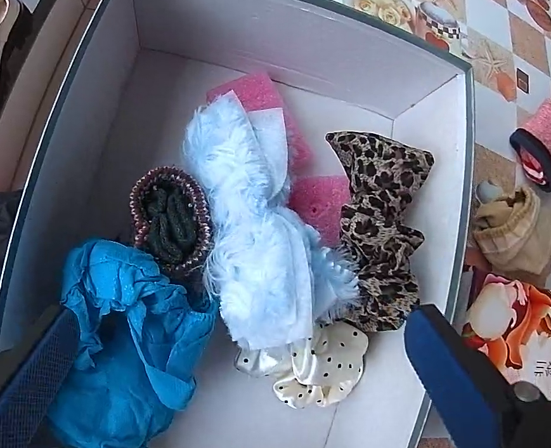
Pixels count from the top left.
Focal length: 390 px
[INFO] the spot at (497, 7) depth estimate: 333 millimeters
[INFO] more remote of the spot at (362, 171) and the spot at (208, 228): The spot at (362, 171)
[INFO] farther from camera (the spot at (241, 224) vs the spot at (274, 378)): The spot at (274, 378)
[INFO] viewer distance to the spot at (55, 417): 162 millimeters
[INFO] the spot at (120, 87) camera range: 232 millimeters
